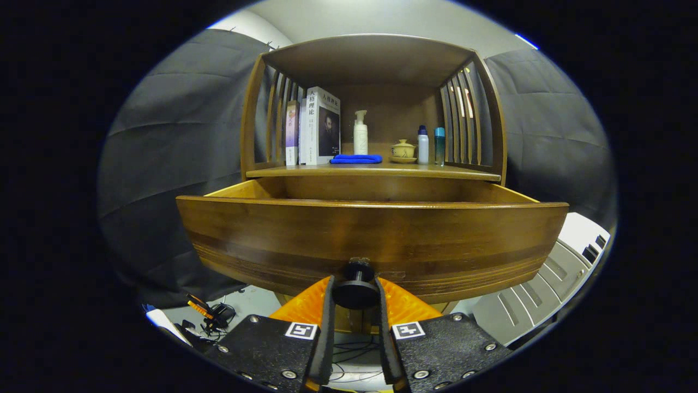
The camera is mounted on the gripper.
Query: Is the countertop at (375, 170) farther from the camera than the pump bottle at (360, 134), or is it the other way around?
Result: Farther: the pump bottle
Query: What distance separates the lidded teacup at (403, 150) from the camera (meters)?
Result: About 0.498 meters from the camera.
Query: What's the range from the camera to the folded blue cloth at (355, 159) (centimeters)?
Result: That's 48.9 centimeters.
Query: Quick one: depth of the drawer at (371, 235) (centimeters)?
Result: About 13.4 centimeters.
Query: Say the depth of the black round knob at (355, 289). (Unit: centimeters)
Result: 11.1 centimeters.
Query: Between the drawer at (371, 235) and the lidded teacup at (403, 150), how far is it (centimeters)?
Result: Roughly 44.2 centimeters in a straight line.
